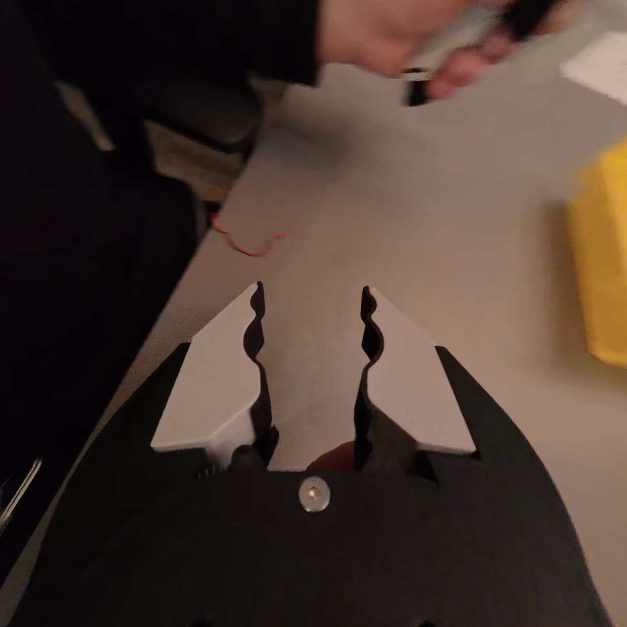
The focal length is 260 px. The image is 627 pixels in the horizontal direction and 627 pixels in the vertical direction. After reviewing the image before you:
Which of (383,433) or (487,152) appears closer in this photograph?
(383,433)

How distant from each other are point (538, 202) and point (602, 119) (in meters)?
0.214

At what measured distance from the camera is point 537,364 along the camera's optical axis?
243 millimetres

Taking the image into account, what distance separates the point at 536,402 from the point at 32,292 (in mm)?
382

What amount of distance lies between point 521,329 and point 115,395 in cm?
34.5

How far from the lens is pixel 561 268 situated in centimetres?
27.9

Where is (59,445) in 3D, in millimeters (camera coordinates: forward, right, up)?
(175, -170, -88)

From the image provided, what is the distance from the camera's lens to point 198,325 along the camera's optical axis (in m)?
0.205

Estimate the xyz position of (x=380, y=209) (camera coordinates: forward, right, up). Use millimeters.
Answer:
(264, 68, 105)

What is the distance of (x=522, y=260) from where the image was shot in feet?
0.901

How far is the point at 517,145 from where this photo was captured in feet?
1.062

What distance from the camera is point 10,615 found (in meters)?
0.146

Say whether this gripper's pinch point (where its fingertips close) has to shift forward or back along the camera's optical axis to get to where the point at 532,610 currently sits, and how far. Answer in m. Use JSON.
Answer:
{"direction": "back", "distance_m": 0.115}

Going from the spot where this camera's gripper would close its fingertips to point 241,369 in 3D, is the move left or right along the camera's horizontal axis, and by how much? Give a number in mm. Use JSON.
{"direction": "left", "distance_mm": 22}

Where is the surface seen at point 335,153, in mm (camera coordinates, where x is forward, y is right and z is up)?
(275, 23, 167)

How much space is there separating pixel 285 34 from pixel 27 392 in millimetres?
294

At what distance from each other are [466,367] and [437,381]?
0.183 meters

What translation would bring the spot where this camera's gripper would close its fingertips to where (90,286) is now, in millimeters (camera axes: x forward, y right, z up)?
(42, -164, 5)

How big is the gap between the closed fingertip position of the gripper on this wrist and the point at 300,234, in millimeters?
107

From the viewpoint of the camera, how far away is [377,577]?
40 mm

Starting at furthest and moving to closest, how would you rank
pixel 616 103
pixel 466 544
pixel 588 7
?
pixel 616 103 > pixel 588 7 > pixel 466 544

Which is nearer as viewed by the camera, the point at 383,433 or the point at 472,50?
the point at 383,433

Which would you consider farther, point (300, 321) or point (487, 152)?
point (487, 152)

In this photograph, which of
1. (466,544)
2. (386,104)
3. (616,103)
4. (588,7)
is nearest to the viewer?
(466,544)

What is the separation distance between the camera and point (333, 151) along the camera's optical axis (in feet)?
0.903

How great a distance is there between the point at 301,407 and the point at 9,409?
0.583 feet

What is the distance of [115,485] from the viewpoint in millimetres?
54
